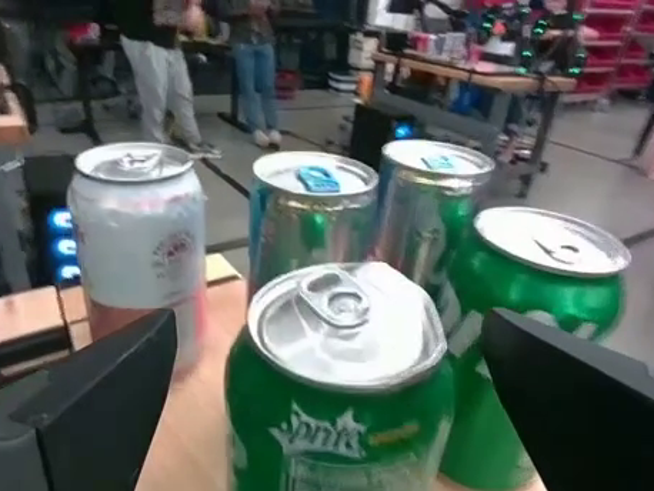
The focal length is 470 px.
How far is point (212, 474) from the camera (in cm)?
21.5
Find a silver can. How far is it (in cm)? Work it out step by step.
Pixel: (316, 187)
Edge pixels: (251, 221), (375, 225)
Apparent span = sqrt((375 - 251)**2 + (225 - 221)**2) = 124 px
Real span ~ 5.1 cm
Depth = focal length * real span / apparent span = 470 * 5.1 / 124 = 19.3 cm
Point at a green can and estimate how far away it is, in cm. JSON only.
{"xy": [341, 378], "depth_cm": 10.3}
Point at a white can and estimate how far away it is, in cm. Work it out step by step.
Pixel: (134, 194)
Edge pixels: (77, 258), (203, 258)
Apparent span = 203 - 77 = 126 px
Real span ~ 6.0 cm
Depth = focal length * real span / apparent span = 470 * 6.0 / 126 = 22.4 cm
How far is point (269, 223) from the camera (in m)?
0.186
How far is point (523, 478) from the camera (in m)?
0.203
